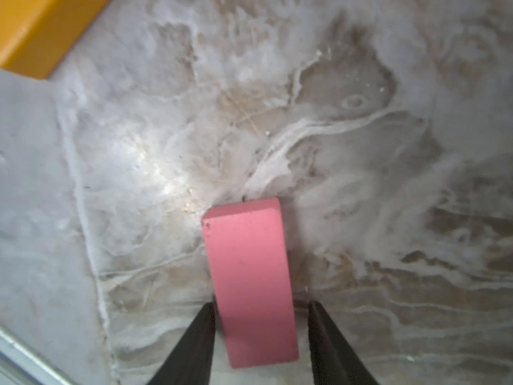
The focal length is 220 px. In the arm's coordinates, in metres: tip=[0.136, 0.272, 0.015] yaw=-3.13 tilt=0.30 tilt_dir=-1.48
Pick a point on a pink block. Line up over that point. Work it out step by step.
Pink block: at (252, 283)
Going straight down, the gripper lands at: (264, 314)
Error right in the image ≈ -0.004 m
Error up in the image ≈ 0.021 m
Image right, in the arm's axes = (cos(yaw), sin(yaw)) = (cos(-3.13), sin(-3.13)) = (-1.000, -0.012)
Image up, in the arm's axes = (-sin(yaw), cos(yaw)) = (0.012, -1.000)
Move = error right × image right + error up × image up = -0.004 × (-1.000, -0.012) + 0.021 × (0.012, -1.000) = (0.004, -0.021) m
Target = tip + move = (0.136, 0.272) + (0.004, -0.021) = (0.140, 0.251) m
Distance to move = √(0.004² + (-0.021)²) = 0.021 m
Lined up before moving (within 0.02 m)? 0.021 ≥ 0.02, so no
